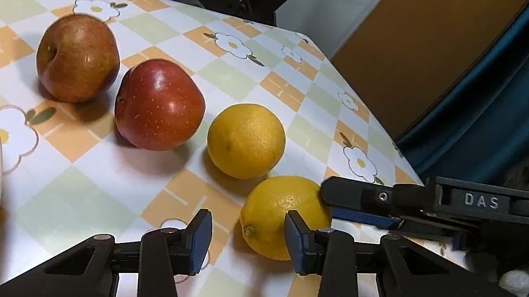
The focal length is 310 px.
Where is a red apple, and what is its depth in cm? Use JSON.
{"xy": [159, 102], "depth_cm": 17.0}
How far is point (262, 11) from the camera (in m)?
1.096
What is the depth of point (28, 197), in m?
0.139
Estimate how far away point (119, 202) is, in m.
0.171
